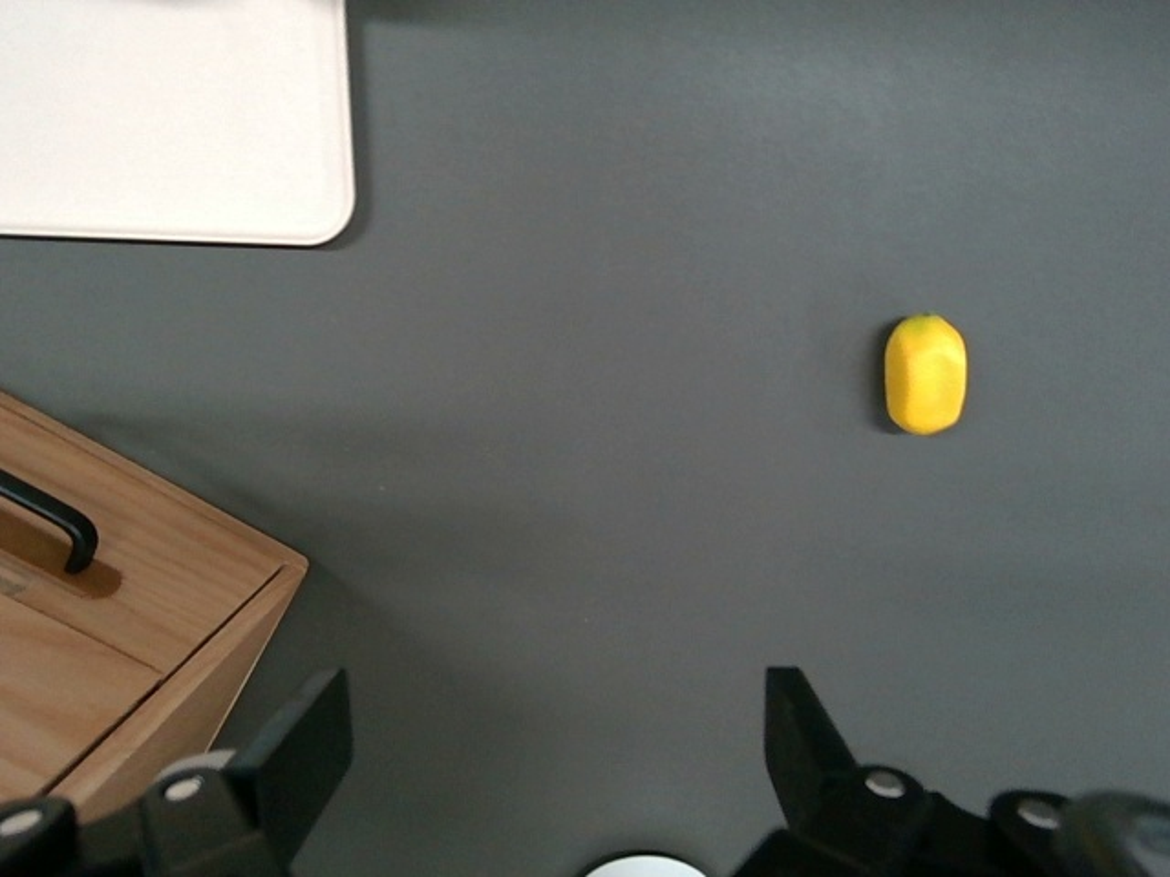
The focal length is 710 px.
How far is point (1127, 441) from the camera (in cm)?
51.4
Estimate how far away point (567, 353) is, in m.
0.500
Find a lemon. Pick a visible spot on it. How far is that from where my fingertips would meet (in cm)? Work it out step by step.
Where the fingertips would meet: at (549, 681), depth: about 15.5 cm
Lemon: at (924, 348), depth: about 45.4 cm
Forward = object depth - fingertip depth = 45.4 - 15.5 = 29.9 cm
Right of the fingertips: about 22.3 cm
Down from the fingertips: about -11.2 cm
Total distance = sqrt(forward^2 + right^2 + down^2) = sqrt(29.9^2 + 22.3^2 + (-11.2)^2) = 38.9 cm
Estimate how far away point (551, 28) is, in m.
0.442
